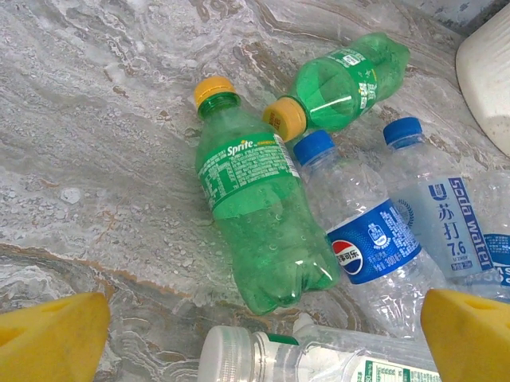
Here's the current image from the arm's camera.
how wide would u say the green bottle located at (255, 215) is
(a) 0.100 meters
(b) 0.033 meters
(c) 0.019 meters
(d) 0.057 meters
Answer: (d)
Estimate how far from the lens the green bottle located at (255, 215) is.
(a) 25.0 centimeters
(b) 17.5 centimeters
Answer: (b)
